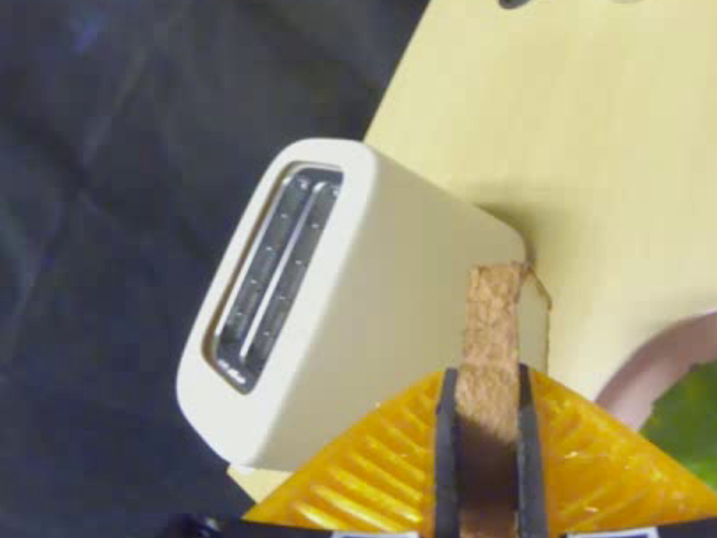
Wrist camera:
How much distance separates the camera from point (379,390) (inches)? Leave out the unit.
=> 12.5
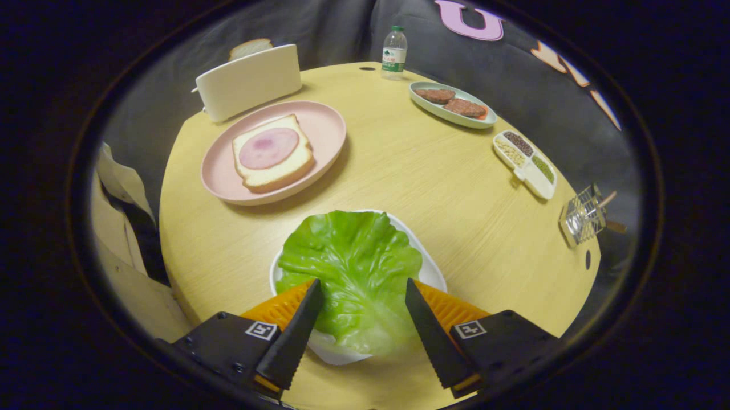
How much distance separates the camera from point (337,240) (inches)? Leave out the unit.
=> 5.9
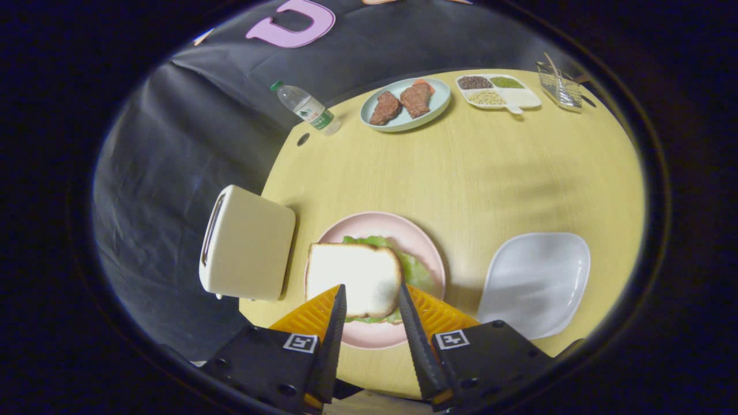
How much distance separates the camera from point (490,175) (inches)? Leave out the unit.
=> 8.4
